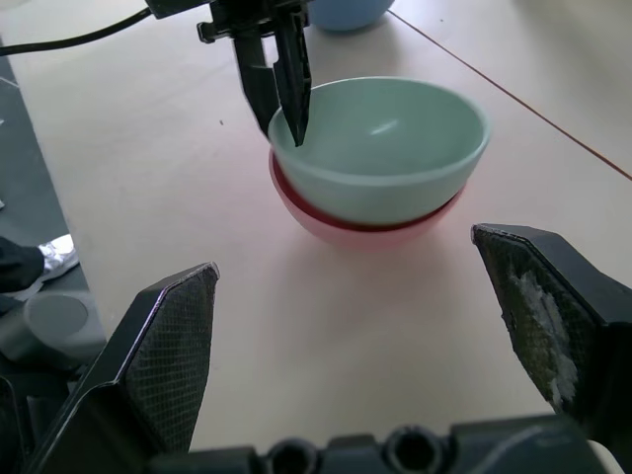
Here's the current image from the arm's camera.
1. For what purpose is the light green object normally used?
Holding or serving food
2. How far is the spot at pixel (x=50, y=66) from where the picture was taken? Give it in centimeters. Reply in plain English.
Relative to the camera, the spot at pixel (x=50, y=66) sits at a depth of 40.8 centimeters.
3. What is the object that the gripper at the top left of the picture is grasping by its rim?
It is a light green bowl.
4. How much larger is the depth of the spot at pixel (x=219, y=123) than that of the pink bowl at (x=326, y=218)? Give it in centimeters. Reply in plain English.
Relative to the camera, the spot at pixel (x=219, y=123) is deeper than the pink bowl at (x=326, y=218) by 13.1 centimeters.
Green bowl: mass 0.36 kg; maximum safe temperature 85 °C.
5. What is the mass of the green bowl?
The mass of the green bowl is 0.36 kg.
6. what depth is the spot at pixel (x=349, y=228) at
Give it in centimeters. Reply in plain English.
The camera's distance to the spot at pixel (x=349, y=228) comes out to 22.1 centimeters.
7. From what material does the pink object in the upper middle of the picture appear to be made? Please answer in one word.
Plastic
